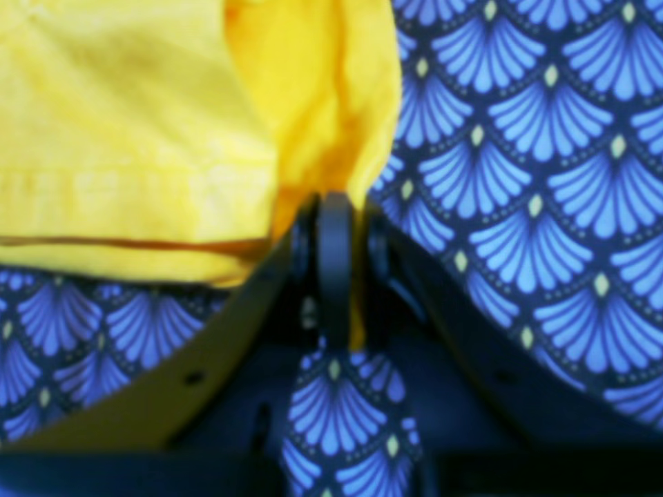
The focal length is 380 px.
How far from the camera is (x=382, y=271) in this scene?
8.8 cm

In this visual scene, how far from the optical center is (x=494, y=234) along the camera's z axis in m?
0.111

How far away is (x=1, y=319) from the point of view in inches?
5.36

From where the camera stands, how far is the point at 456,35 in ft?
0.383

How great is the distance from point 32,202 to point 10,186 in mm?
10

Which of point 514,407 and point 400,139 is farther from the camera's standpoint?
point 400,139

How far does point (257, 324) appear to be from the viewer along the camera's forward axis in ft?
0.234

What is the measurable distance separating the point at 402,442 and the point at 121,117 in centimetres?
13.3

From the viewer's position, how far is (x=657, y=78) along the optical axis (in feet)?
0.345

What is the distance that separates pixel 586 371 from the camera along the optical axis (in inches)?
4.07

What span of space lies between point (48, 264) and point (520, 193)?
0.500ft

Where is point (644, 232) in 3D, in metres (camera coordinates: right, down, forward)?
(0.090, -0.005, 0.103)

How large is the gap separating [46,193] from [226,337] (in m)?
0.101

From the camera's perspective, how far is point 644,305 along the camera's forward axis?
0.333 feet

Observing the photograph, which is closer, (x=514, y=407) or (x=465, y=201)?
(x=514, y=407)

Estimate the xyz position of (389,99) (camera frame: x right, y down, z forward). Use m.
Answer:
(0.017, -0.044, 0.112)

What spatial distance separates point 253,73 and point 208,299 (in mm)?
70

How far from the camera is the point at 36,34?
128 millimetres

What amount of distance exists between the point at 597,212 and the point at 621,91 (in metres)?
0.037

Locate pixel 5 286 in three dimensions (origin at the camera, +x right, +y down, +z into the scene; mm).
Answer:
(-113, 13, 136)
